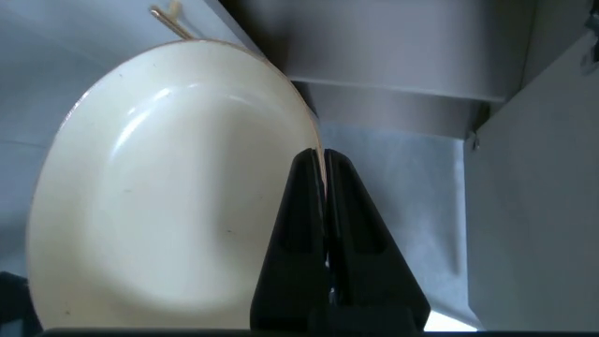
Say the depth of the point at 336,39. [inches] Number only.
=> 23.2
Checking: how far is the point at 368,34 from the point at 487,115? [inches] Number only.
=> 12.4
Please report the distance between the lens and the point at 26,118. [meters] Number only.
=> 0.594
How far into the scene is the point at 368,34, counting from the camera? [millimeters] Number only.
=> 571
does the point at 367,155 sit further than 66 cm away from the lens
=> Yes
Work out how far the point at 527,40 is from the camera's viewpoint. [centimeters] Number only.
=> 48.6
